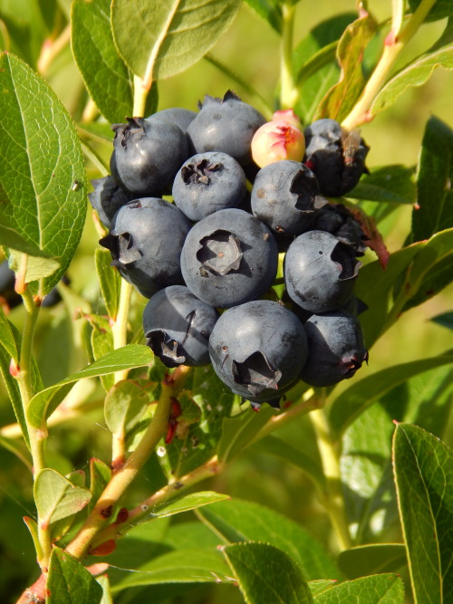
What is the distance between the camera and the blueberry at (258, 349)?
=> The blueberry at (258, 349) has a depth from the camera of 0.143 m.
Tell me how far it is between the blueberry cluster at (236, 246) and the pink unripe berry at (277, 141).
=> The direct distance between the blueberry cluster at (236, 246) and the pink unripe berry at (277, 141) works out to 0.019 m.
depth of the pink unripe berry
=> In camera coordinates, the pink unripe berry has a depth of 0.155 m.
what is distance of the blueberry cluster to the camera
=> The blueberry cluster appears at a camera distance of 0.145 m.
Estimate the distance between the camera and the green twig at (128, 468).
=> The green twig at (128, 468) has a depth from the camera of 0.163 m.
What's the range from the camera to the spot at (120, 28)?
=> Measured from the camera, the spot at (120, 28) is 0.169 m away.
